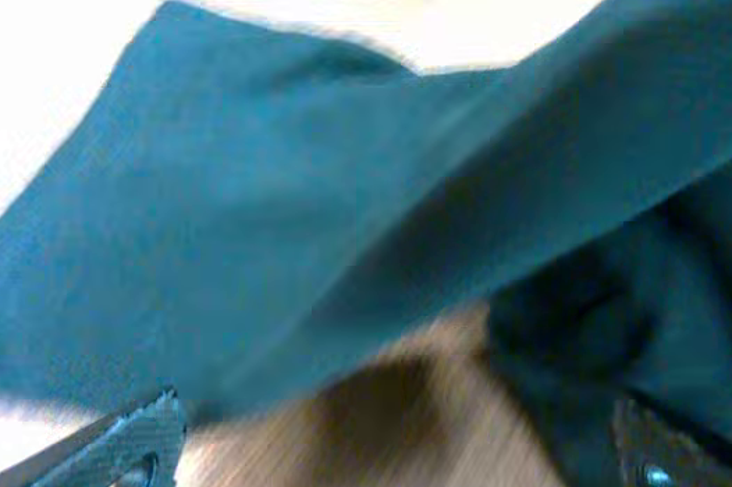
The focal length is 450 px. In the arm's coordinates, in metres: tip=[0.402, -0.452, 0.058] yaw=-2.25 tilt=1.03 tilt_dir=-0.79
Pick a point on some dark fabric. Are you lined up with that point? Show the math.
Dark fabric: pixel (291, 194)
Going straight down, the gripper lands at: (359, 454)
Gap right in the image ~ -0.036 m
Gap up in the image ~ 0.097 m
Image right, in the arm's axes = (cos(yaw), sin(yaw)) = (cos(-2.25), sin(-2.25)) = (-0.628, -0.778)
Image up, in the arm's axes = (-sin(yaw), cos(yaw)) = (0.778, -0.628)
Move = gap right * image right + gap up * image up = -0.036 * (-0.628, -0.778) + 0.097 * (0.778, -0.628) = (0.098, -0.033) m
Target = tip + move = (0.402, -0.452) + (0.098, -0.033) = (0.500, -0.485) m
Length of the move = sqrt(0.098**2 + (-0.033)**2) = 0.103 m
Lined up (within 0.02 m)? 0.103 >= 0.02, so no
